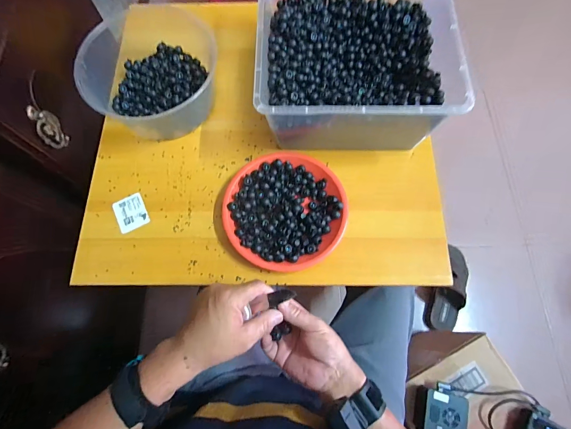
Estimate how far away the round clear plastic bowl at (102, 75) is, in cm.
59.7
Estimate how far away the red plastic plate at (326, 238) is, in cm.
54.0
